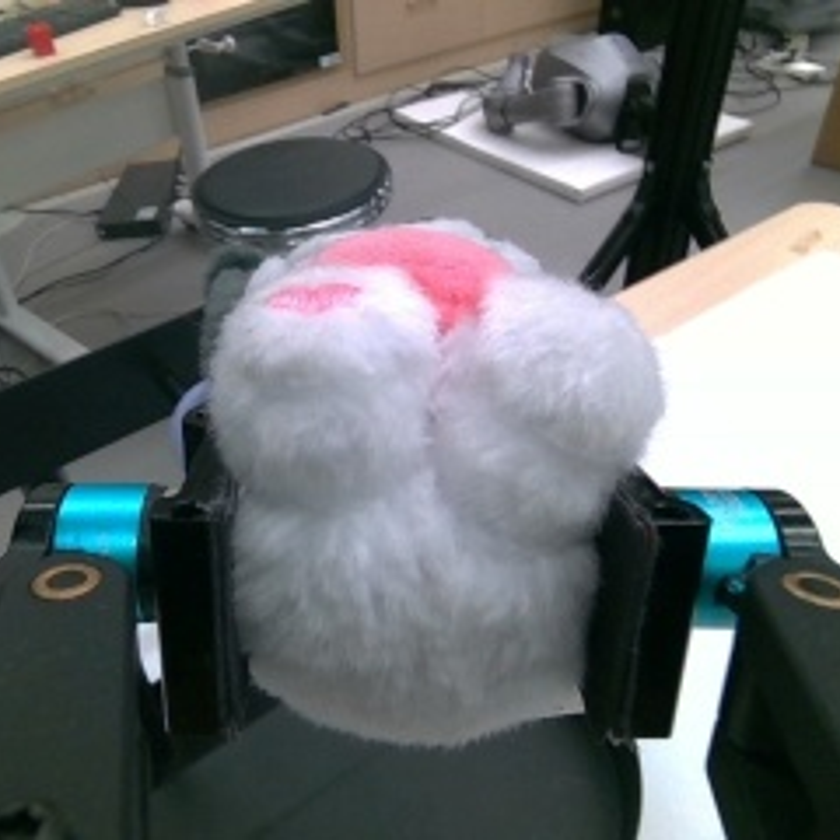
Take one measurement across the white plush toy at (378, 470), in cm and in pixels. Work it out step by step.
Physical size ≈ 4.1 cm
Edges: (214, 422), (594, 533)
Apparent size = √((594 − 214)² + (533 − 422)²) = 396 px
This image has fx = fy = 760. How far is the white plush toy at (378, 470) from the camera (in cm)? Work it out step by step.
Distance = focal length × physical size / apparent size = 760 × 4.1 / 396 = 7.9 cm
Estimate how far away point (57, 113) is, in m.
1.640
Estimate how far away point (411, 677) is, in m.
0.076
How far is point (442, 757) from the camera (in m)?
0.290
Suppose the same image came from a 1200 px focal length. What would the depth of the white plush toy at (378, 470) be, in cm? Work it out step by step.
Distance = focal length × physical size / apparent size = 1200 × 4.1 / 396 = 12.4 cm
